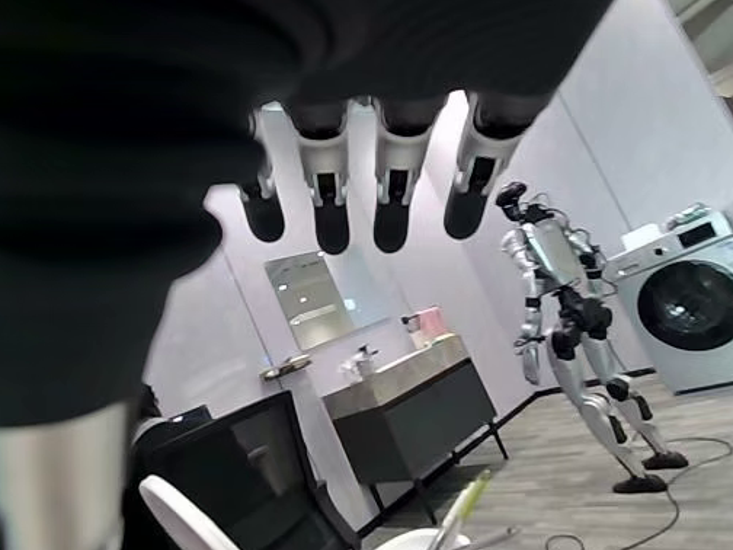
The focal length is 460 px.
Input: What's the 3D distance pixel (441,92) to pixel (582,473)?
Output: approx. 2.32 meters
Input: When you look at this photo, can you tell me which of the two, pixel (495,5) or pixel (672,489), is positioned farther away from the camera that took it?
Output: pixel (672,489)
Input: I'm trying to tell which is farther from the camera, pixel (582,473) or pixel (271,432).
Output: pixel (582,473)
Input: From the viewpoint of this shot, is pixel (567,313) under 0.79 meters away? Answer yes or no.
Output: no
